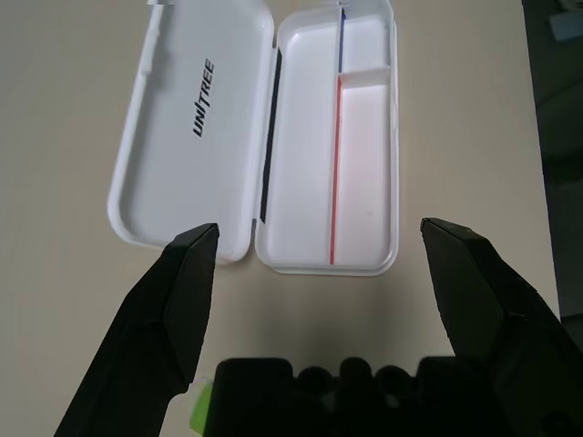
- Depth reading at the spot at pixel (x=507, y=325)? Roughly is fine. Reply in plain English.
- The camera sees the spot at pixel (x=507, y=325) at a depth of 3 inches.
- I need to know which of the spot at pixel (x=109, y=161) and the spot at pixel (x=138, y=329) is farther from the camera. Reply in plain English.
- In terms of distance to the camera, between the spot at pixel (x=109, y=161) and the spot at pixel (x=138, y=329) the larger belongs to the spot at pixel (x=109, y=161).
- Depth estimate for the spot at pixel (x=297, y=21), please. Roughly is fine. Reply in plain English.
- The distance from the camera to the spot at pixel (x=297, y=21) is 12 inches.
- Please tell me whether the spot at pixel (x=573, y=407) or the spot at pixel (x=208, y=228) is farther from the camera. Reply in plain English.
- Between the spot at pixel (x=573, y=407) and the spot at pixel (x=208, y=228), the greater distance from the camera belongs to the spot at pixel (x=208, y=228).
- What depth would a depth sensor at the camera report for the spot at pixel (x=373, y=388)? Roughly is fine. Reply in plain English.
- From where the picture was taken, the spot at pixel (x=373, y=388) is about 3 inches away.
